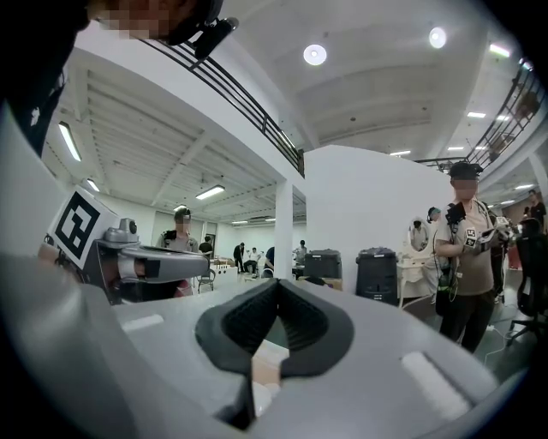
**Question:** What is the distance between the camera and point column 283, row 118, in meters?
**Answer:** Roughly 4.448 meters.

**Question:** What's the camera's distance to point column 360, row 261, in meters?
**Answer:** Somewhere near 1.578 meters.

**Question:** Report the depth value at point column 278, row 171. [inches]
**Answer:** Roughly 81.9 inches.

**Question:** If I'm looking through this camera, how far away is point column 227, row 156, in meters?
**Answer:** That's 1.981 meters.

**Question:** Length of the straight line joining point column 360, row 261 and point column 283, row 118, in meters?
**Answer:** It's about 5.399 meters.

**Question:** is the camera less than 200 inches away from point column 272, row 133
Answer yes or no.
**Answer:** Yes.

